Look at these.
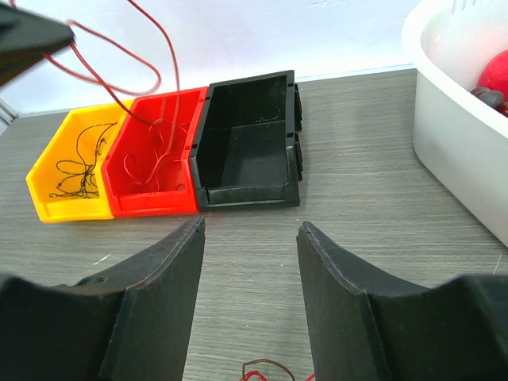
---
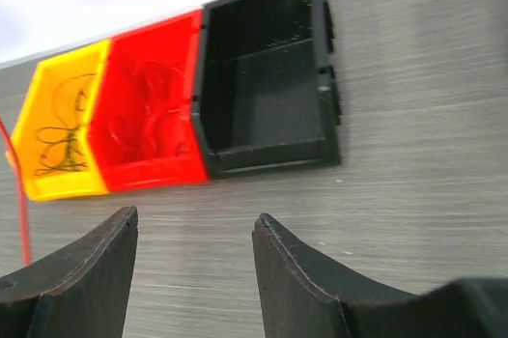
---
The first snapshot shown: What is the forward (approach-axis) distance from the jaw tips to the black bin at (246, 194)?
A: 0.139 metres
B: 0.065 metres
A

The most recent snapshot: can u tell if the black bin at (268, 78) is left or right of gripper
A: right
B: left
A

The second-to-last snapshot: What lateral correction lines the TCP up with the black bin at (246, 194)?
Left: 0.008 metres

